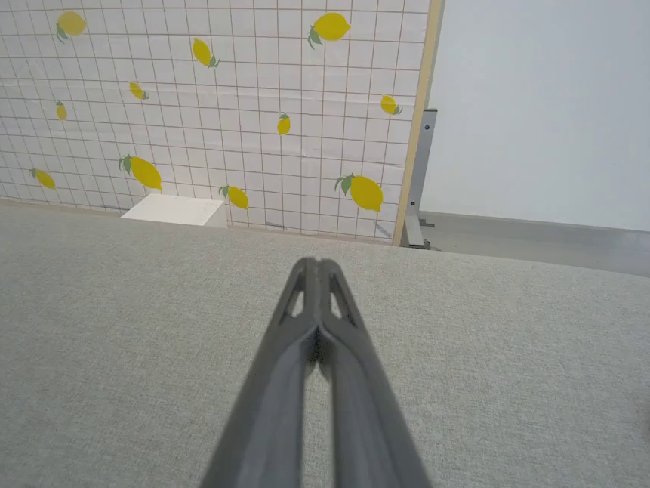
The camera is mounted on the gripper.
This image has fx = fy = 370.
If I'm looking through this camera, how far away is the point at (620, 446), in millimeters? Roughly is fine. 237 mm
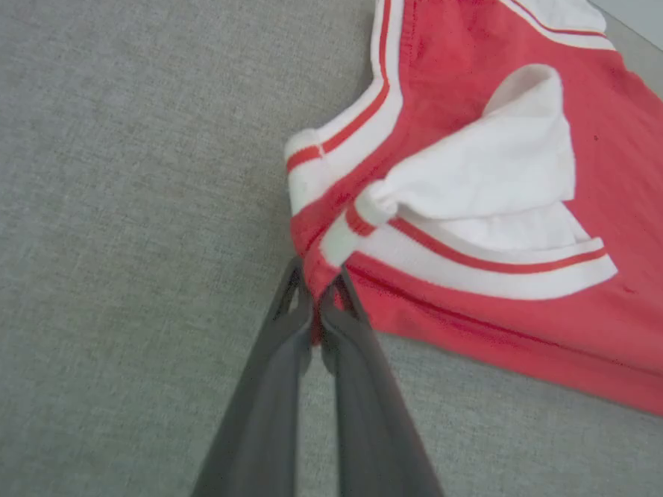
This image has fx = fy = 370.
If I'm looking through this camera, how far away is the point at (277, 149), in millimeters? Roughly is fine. 156 mm
